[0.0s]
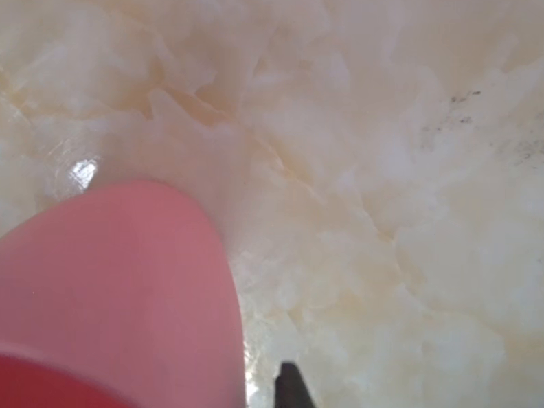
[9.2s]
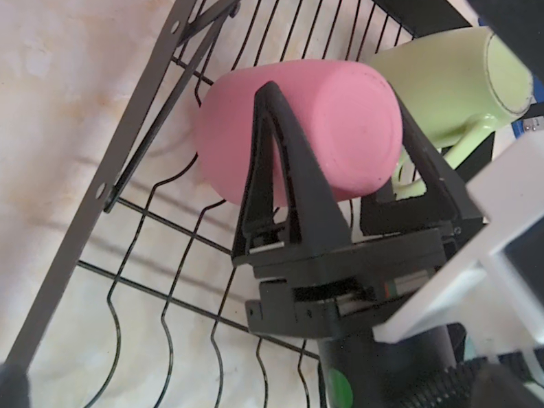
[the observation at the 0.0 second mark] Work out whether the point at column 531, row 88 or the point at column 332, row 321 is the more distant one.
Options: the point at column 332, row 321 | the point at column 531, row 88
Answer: the point at column 332, row 321
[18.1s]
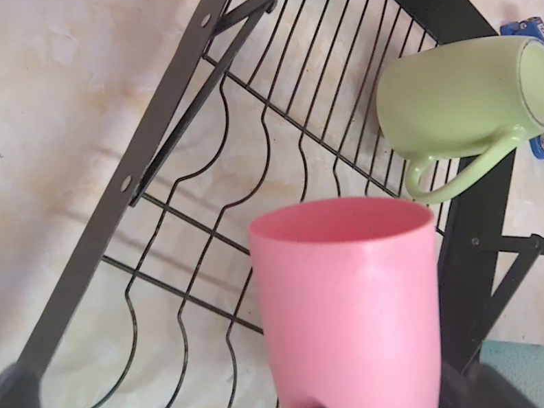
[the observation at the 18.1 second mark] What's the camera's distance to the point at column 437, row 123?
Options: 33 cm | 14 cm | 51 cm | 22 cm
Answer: 33 cm
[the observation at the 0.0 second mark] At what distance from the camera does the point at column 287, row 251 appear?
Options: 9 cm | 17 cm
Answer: 17 cm
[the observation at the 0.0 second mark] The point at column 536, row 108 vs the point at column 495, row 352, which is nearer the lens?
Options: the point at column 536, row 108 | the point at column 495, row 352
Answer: the point at column 536, row 108
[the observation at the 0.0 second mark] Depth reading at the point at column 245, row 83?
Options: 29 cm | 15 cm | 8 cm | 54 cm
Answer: 15 cm
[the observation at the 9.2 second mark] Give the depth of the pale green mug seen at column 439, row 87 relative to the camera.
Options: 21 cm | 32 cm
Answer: 32 cm
